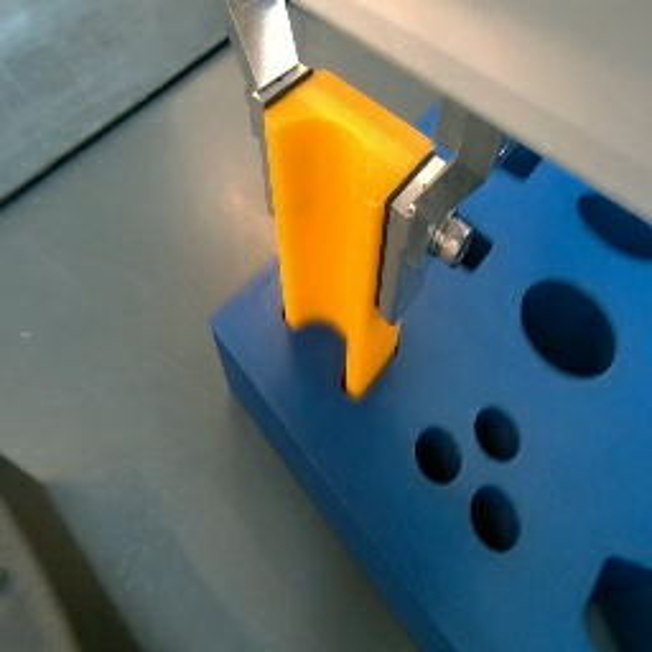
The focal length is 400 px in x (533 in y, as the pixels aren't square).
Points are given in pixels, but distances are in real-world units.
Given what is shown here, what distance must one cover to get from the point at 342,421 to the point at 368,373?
19 millimetres

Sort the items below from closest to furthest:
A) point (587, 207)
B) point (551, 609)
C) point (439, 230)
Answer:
point (439, 230) → point (551, 609) → point (587, 207)

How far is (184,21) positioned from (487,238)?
31.4 cm

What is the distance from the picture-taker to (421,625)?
151 mm

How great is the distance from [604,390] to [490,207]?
89 mm

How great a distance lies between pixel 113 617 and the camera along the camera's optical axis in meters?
0.172

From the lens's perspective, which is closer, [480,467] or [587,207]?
[480,467]

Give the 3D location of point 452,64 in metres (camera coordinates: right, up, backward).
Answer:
(0.025, 0.037, -0.075)

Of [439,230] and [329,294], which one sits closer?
[439,230]

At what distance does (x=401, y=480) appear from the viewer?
0.513 feet

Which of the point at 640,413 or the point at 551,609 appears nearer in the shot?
the point at 551,609

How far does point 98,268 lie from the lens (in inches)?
10.63

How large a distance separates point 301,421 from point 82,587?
0.103m

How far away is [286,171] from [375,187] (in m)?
0.037

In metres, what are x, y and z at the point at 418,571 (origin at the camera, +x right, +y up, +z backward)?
(0.036, -0.067, -0.143)

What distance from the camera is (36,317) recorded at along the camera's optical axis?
0.831 ft

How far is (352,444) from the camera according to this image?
163 millimetres

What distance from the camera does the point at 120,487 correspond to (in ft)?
0.677

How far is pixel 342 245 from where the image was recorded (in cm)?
15.0

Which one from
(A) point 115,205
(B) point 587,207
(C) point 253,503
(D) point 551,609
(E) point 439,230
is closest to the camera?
(E) point 439,230

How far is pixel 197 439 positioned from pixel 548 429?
172 millimetres

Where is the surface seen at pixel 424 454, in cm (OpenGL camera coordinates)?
(4.6, -4.3, -17.5)

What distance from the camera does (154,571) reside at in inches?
7.46
